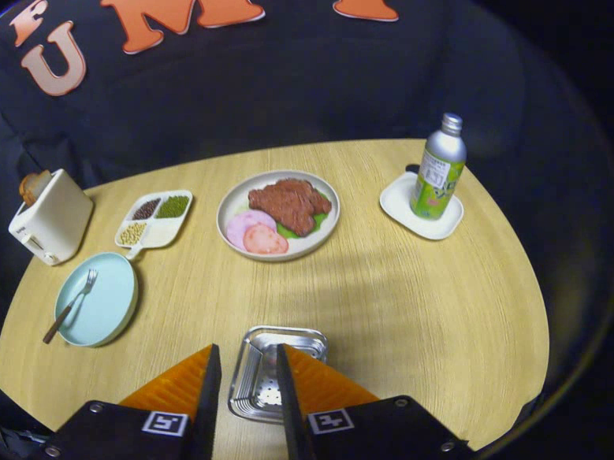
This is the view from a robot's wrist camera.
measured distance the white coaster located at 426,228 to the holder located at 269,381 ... 35 centimeters.
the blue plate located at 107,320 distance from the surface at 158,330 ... 11 centimeters.
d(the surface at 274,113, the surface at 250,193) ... 30 centimeters.
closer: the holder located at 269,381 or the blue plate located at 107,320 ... The holder.
